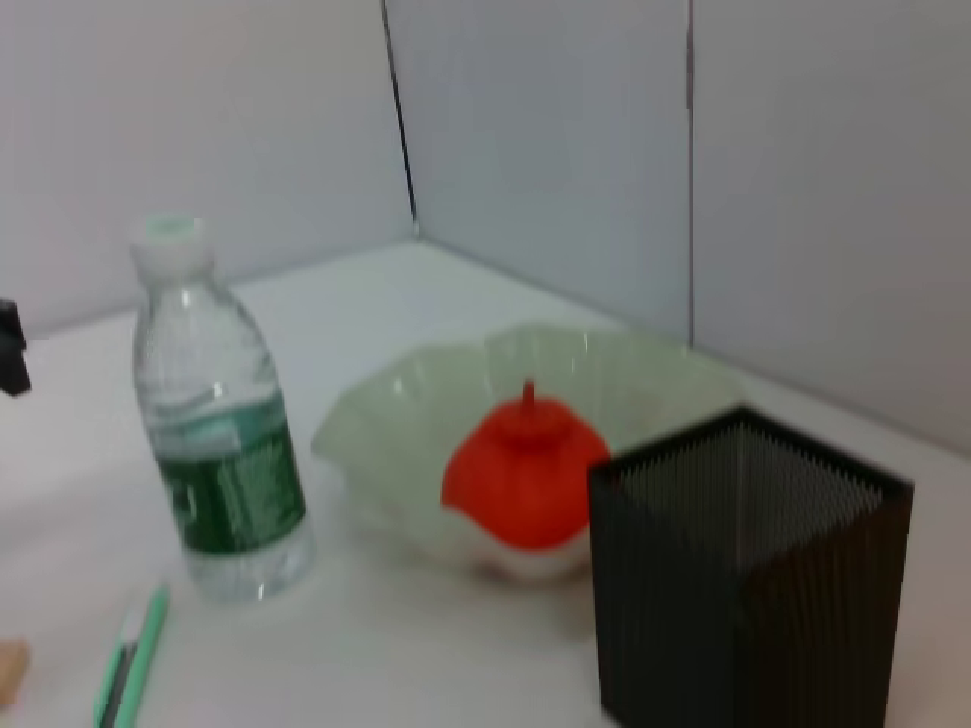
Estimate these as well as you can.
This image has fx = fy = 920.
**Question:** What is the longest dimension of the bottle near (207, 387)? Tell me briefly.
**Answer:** About 6.9 in, I think.

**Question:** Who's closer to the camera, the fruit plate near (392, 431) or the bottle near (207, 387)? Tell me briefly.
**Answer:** Closer: the bottle

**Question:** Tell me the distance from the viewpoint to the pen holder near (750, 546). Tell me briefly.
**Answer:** Roughly 13.6 in from the viewpoint.

